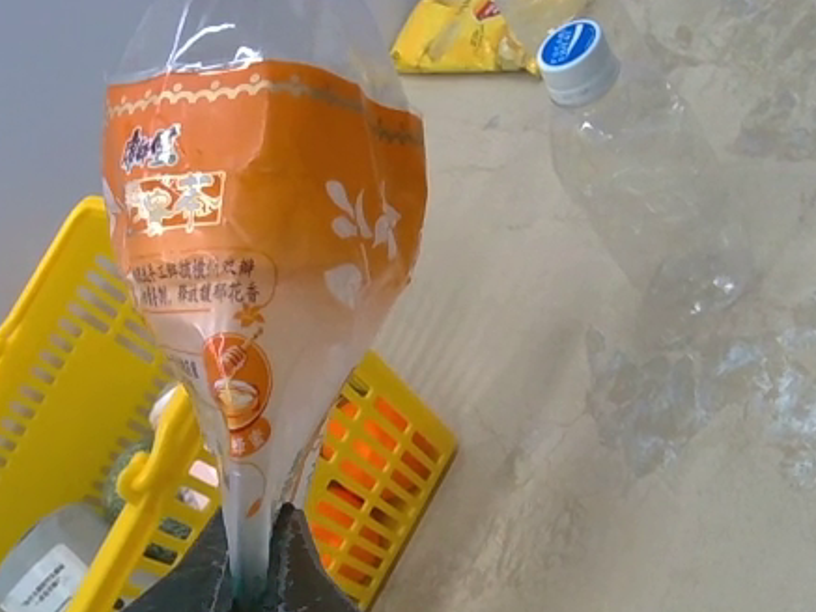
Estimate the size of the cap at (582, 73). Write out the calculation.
Actual size ≈ 3.6 cm
Opposite edges: (560, 29), (595, 99)
Apparent size = √((595 - 560)² + (99 - 29)²) = 78 px
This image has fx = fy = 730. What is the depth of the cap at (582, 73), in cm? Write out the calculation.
Distance from the camera = focal length · actual size / apparent size = 730 · 3.6 / 78 = 33.7 cm
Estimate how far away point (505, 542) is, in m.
0.477
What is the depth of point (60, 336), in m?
0.614
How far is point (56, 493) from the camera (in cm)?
64.0
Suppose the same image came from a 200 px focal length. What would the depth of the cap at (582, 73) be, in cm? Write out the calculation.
Distance from the camera = focal length · actual size / apparent size = 200 · 3.6 / 78 = 9.2 cm
